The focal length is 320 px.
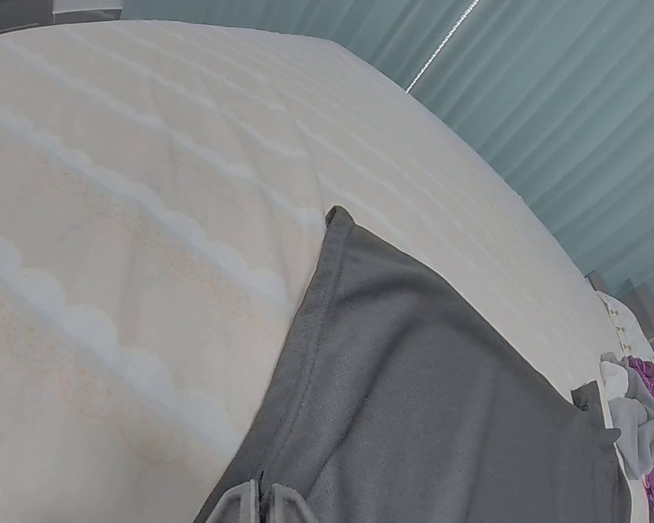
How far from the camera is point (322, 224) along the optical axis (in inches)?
9.40

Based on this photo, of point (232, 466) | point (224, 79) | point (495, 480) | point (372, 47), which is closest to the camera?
point (232, 466)

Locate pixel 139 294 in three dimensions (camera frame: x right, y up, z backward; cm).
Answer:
(-8.1, -1.2, -12.3)

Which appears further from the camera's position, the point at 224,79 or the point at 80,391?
the point at 224,79

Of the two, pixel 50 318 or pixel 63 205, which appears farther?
pixel 63 205

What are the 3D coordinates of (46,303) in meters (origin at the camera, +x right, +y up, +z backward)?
(-0.110, -0.012, -0.096)

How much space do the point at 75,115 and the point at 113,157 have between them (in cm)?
6.0

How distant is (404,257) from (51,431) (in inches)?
9.75

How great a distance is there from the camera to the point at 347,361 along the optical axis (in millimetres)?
162

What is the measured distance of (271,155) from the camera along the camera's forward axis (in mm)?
268

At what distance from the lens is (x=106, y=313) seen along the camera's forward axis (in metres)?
0.109

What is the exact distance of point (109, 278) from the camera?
0.119 metres

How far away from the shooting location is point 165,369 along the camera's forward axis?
11.0 cm

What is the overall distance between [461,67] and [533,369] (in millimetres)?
1372

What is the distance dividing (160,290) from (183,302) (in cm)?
1.2

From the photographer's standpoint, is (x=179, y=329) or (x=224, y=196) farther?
(x=224, y=196)

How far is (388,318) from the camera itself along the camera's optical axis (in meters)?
0.206

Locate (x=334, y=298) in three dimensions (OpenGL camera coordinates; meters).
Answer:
(0.004, -0.021, -0.186)

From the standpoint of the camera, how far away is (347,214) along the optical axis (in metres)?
0.249

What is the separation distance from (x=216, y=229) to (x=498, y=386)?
254 millimetres

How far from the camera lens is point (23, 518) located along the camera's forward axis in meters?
0.048

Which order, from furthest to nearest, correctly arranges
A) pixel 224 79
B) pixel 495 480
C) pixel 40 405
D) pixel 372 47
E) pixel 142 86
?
pixel 372 47, pixel 224 79, pixel 142 86, pixel 495 480, pixel 40 405

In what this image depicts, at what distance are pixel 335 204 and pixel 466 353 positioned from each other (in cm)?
16.0
